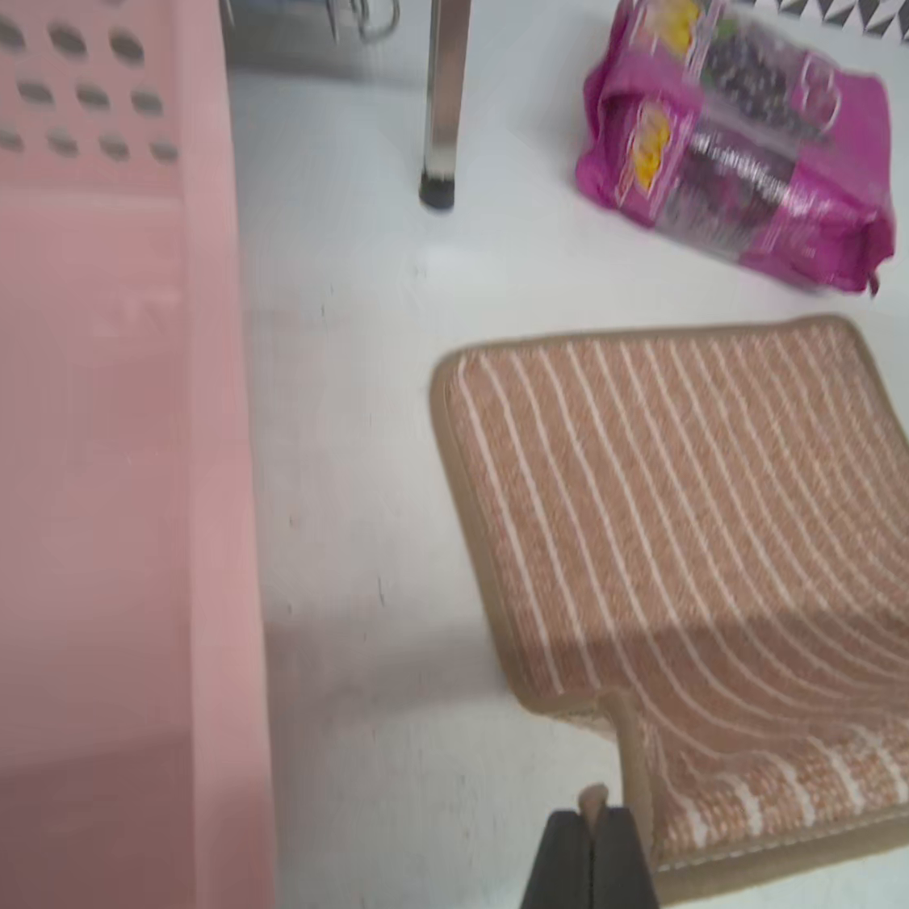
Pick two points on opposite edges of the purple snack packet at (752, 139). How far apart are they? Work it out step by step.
Actual span ≈ 16.6 cm
Endpoints: (590, 75), (890, 195)
Span in pixels = sqrt((890 - 590)^2 + (195 - 75)^2) = 323 px
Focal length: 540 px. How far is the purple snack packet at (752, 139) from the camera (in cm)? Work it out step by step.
Distance = focal length * actual span / span in pixels = 540 * 16.6 / 323 = 27.8 cm
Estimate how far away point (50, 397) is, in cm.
18.6
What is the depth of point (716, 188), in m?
0.265
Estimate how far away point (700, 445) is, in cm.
25.7
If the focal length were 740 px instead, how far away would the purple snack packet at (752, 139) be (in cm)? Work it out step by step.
Distance = focal length * actual span / span in pixels = 740 * 16.6 / 323 = 38.0 cm
